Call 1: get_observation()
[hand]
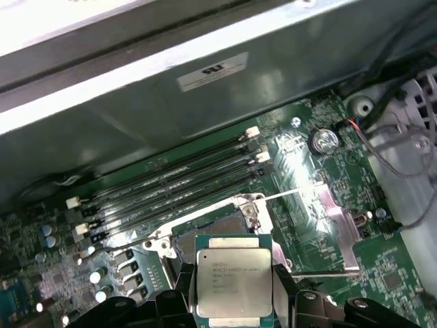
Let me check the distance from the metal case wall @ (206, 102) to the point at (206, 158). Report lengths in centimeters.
7.4 centimeters

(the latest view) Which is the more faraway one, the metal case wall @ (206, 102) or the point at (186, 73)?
the metal case wall @ (206, 102)

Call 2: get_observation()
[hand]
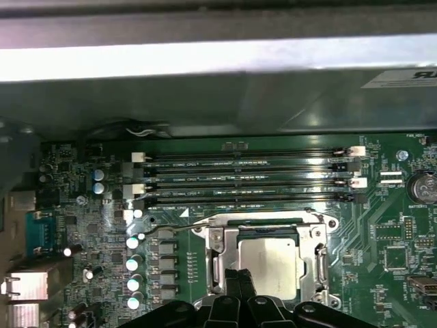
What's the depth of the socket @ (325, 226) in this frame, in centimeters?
18.5 centimeters

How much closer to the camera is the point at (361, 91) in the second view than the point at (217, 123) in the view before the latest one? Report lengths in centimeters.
10.9 centimeters

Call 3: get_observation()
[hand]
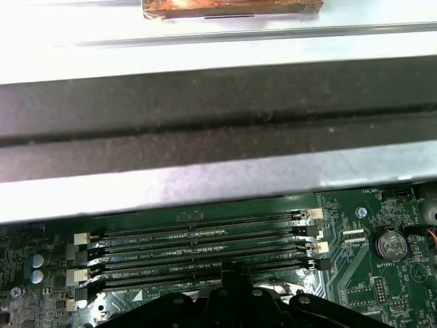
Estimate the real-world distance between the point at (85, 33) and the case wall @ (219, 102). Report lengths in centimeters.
24.4 centimeters

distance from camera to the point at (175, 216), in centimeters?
18.0 centimeters

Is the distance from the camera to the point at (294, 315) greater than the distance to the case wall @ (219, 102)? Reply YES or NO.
YES

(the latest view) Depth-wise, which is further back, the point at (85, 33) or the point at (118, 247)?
the point at (85, 33)

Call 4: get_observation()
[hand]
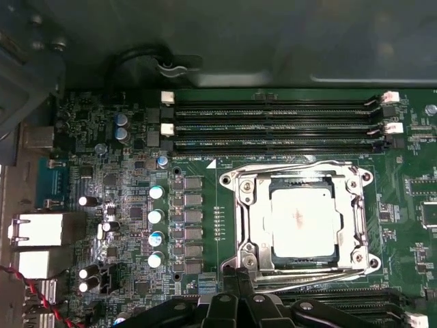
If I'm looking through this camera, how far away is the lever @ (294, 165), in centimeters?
17.9 centimeters

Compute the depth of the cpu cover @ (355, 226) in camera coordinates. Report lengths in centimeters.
17.1 centimeters

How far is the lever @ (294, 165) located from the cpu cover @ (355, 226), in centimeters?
5.5 centimeters

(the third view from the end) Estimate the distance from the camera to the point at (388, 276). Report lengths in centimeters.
18.9 centimeters

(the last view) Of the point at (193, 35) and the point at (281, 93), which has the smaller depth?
the point at (193, 35)

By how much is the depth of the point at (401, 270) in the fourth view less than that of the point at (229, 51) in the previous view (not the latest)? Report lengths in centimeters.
5.6 centimeters

